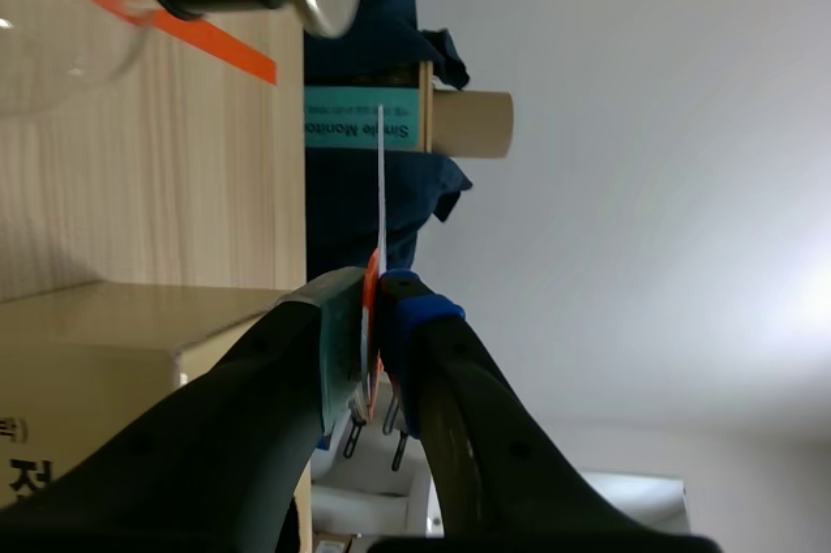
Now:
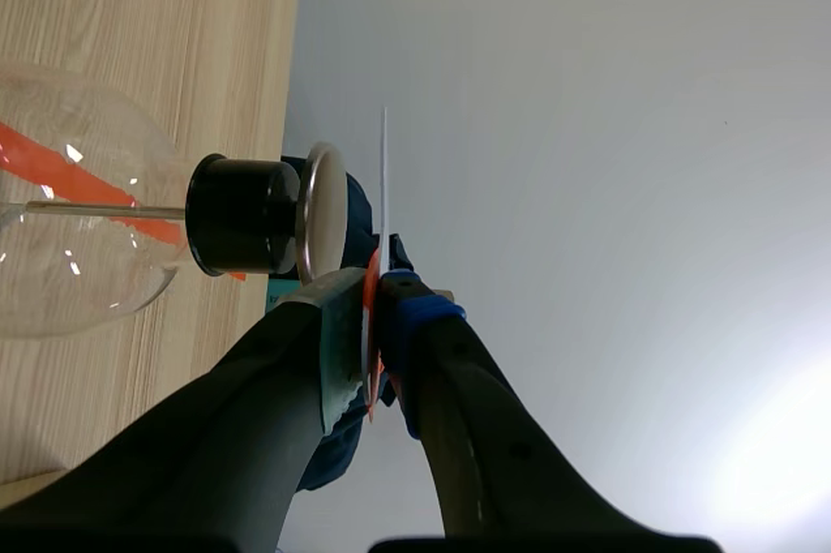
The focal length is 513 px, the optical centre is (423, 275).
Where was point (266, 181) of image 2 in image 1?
out of view
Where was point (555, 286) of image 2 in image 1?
[629, 86]
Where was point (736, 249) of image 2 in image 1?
out of view
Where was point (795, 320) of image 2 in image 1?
out of view
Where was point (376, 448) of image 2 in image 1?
[435, 264]
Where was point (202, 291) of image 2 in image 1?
[226, 95]
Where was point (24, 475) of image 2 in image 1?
[61, 288]
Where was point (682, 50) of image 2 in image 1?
out of view
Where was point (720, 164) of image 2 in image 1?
out of view
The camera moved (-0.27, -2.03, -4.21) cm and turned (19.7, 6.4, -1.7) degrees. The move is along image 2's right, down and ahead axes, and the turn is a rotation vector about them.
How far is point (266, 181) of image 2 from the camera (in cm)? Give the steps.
In image 1: out of view, so can't triangulate
Depth by eye ≈ 15.6 cm
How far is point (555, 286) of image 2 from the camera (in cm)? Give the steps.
In image 1: (629, 86)
Lens distortion: small
Corrected for the turn = (629, 86) rotated by (-19.7, -6.4, 1.7) degrees = (557, 278)
Shift in y = 278 - 286 = -8 px, too small to triangulate
Depth by eye ≈ 109.5 cm
